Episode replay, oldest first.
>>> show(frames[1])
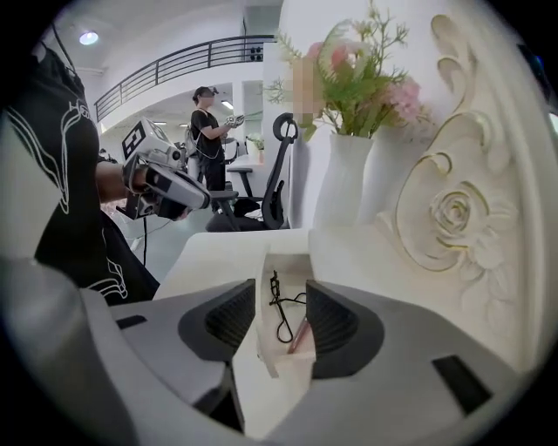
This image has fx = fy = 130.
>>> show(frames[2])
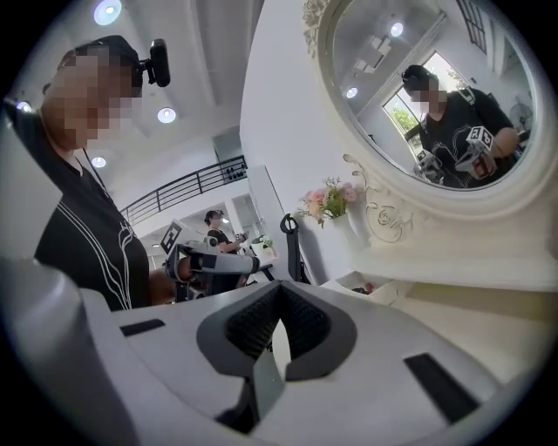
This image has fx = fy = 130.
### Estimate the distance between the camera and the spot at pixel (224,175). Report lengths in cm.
374.9

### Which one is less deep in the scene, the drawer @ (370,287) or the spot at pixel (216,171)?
drawer @ (370,287)

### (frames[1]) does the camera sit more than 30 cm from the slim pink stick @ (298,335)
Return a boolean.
False

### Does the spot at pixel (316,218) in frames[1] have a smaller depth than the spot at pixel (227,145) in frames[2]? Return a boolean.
True

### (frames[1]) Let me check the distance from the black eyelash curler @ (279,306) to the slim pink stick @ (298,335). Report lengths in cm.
5.2

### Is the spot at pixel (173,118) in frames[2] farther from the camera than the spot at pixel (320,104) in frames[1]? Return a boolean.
True

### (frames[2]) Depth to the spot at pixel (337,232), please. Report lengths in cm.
46.4

